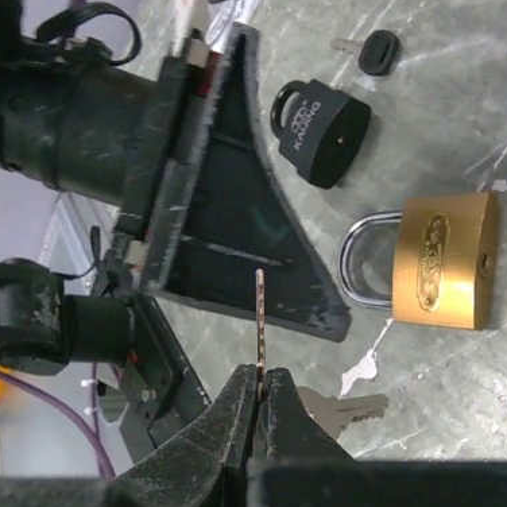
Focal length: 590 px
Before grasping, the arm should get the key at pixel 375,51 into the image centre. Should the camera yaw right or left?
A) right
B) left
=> A)
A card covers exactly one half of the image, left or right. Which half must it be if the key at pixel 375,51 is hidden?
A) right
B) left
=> A)
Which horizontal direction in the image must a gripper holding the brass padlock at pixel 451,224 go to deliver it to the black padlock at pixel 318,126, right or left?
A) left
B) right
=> A)
